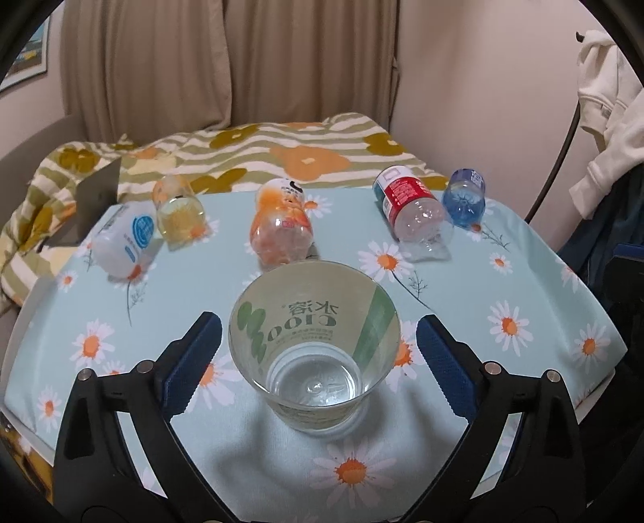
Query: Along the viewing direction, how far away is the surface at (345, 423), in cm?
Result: 13.6cm
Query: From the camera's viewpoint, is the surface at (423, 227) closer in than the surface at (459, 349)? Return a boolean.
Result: false
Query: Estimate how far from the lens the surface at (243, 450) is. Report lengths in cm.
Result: 11.6cm
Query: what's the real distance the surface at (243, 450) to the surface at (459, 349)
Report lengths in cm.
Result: 14.7cm
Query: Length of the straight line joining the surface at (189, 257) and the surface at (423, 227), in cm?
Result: 25.4cm
